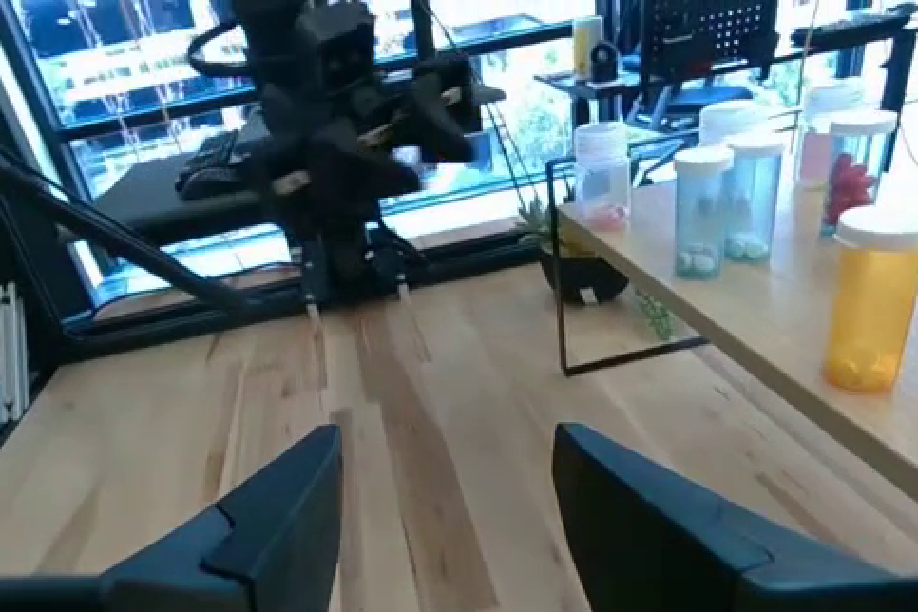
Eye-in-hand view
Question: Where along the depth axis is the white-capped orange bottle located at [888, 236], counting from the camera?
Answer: 189 mm

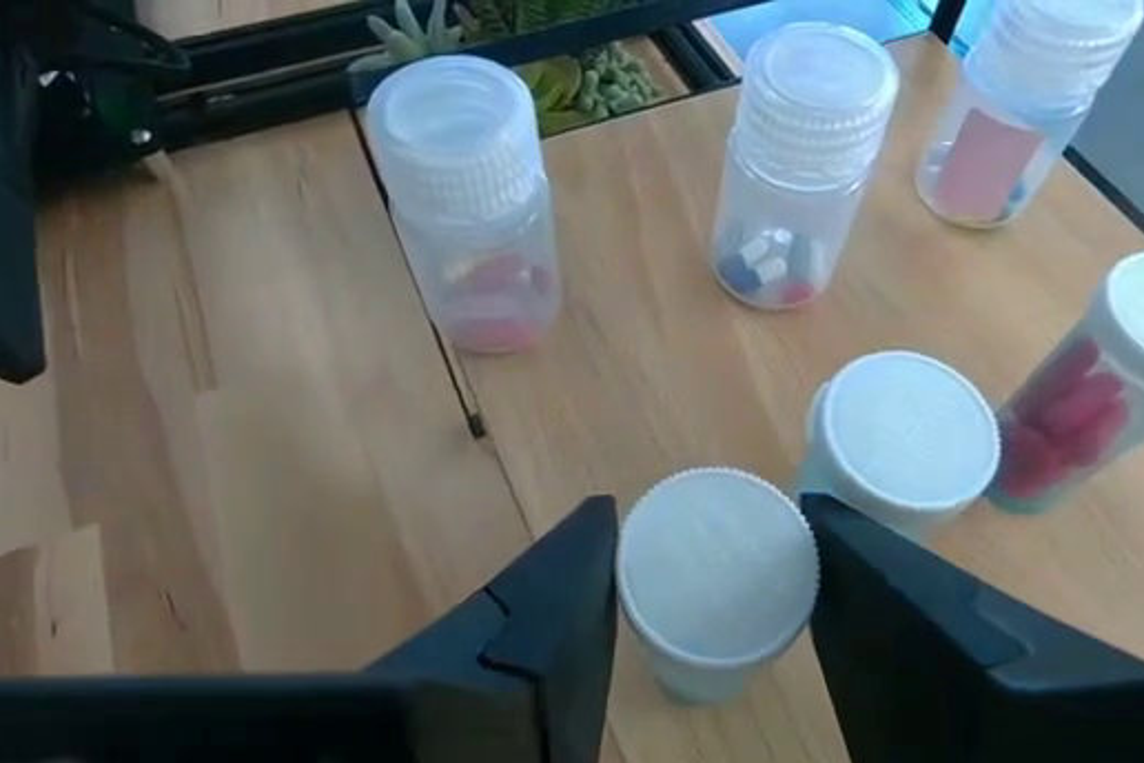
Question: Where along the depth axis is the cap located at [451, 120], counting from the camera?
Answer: 131 mm

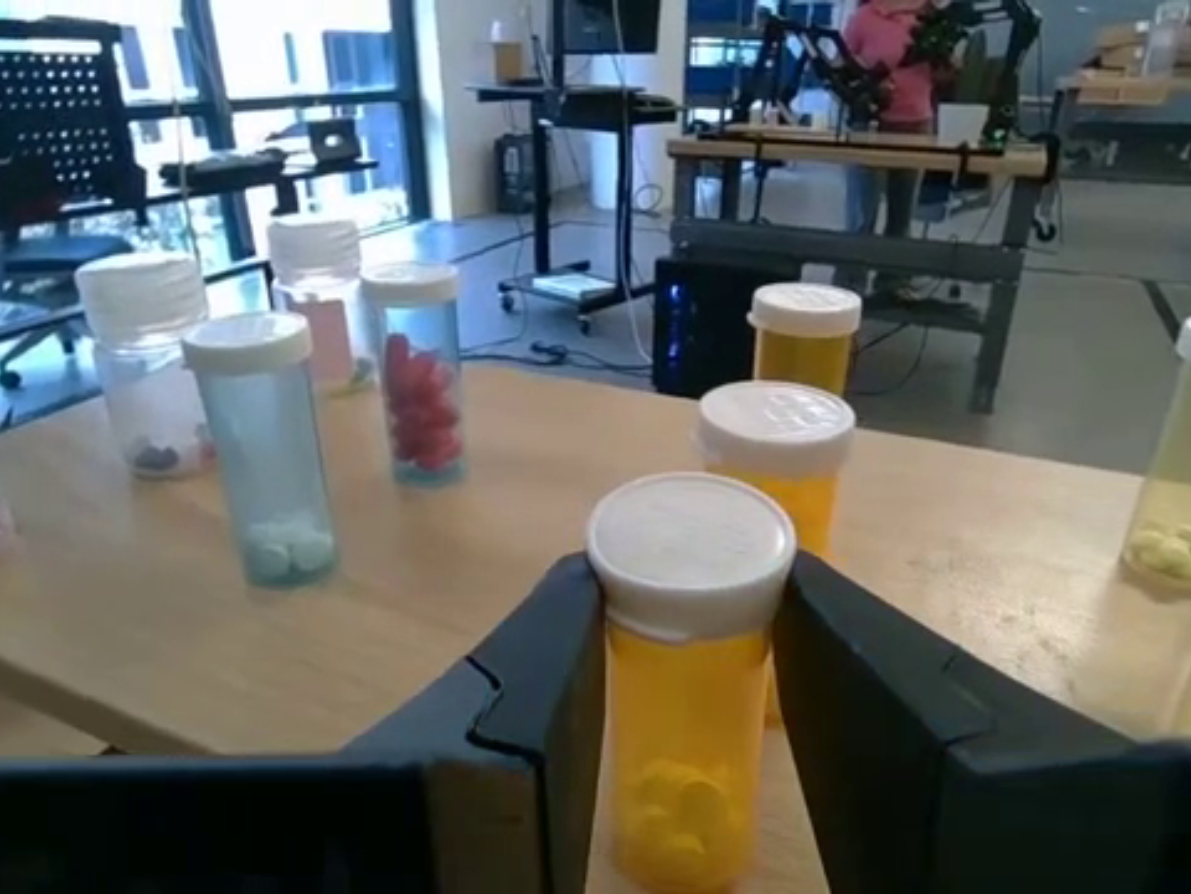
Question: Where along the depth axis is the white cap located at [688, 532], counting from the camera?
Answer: 101 mm

